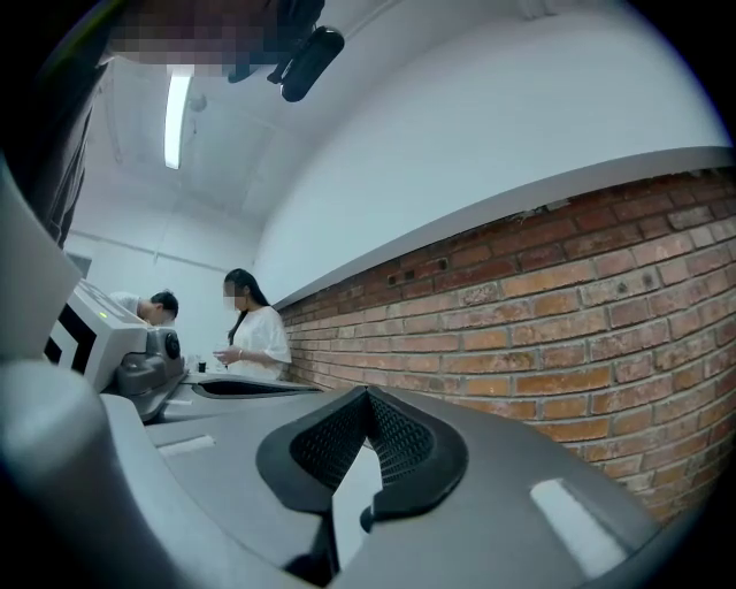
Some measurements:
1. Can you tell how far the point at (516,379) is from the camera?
approximately 12 inches
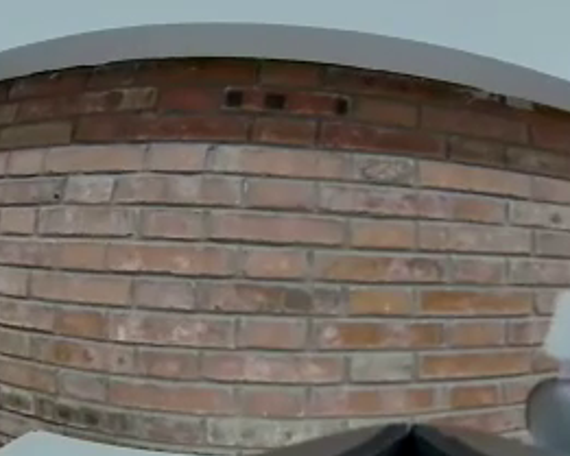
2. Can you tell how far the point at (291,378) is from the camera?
approximately 20 inches
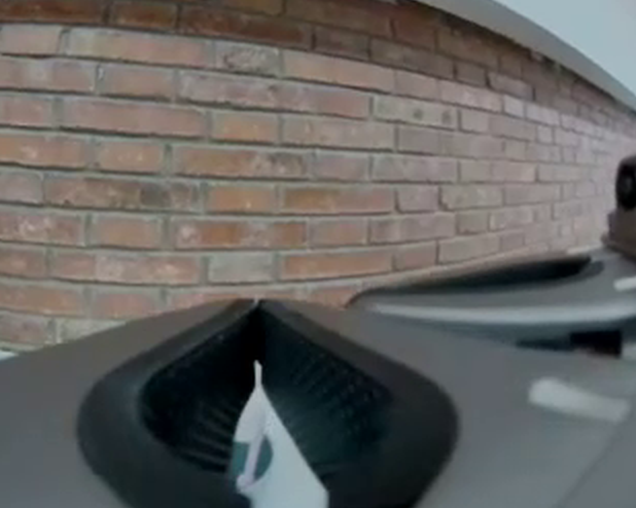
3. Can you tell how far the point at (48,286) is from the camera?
approximately 15 inches
